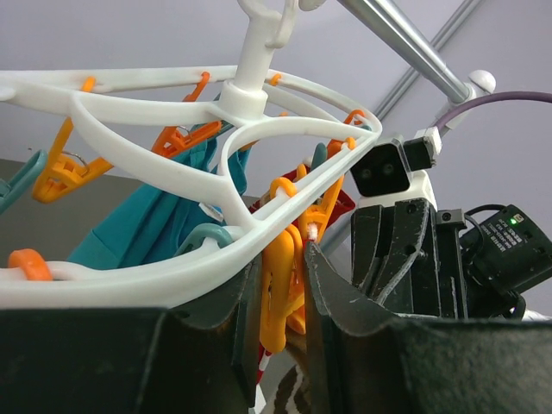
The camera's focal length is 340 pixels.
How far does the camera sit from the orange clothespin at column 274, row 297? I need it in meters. 0.140 meters
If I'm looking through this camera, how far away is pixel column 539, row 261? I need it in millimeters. 249 millimeters
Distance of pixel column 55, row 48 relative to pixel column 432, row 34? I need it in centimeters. 91.6 centimeters
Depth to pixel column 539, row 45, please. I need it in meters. 0.808 meters
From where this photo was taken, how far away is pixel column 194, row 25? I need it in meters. 0.664 meters
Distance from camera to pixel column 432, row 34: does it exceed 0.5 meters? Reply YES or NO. YES
